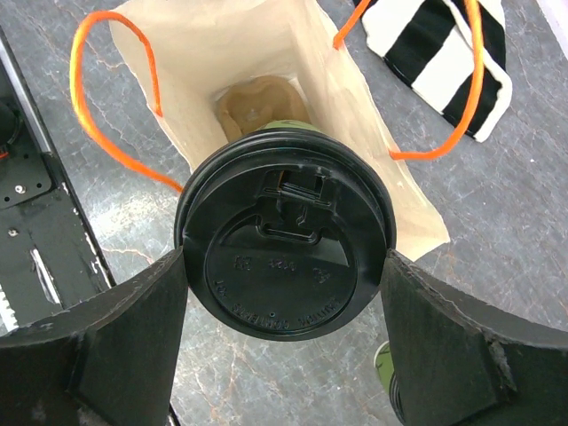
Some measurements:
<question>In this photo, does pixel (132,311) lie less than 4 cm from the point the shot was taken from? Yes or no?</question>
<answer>No</answer>
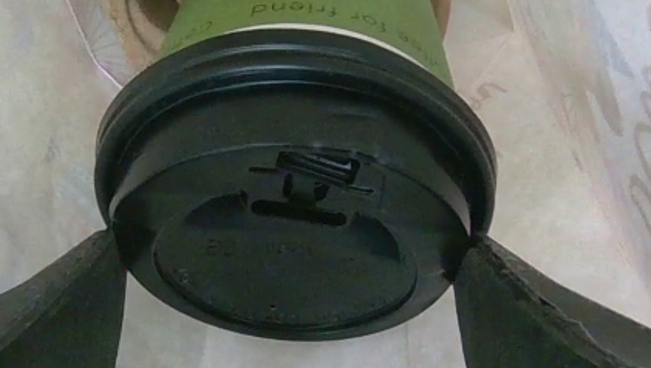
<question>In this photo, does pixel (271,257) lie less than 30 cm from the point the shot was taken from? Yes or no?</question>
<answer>Yes</answer>
